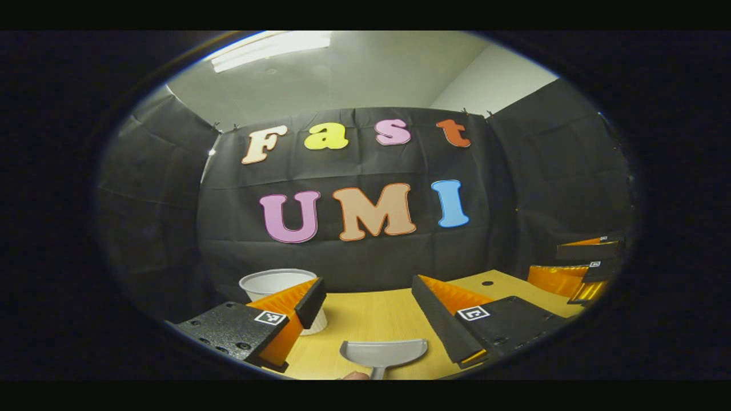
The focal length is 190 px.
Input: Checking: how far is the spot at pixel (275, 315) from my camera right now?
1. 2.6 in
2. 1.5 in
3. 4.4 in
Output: 1
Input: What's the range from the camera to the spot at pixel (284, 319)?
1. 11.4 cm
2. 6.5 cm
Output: 2
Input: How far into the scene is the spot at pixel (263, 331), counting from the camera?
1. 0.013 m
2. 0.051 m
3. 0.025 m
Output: 2
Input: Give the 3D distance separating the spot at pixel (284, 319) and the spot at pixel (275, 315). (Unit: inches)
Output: 0.2 in
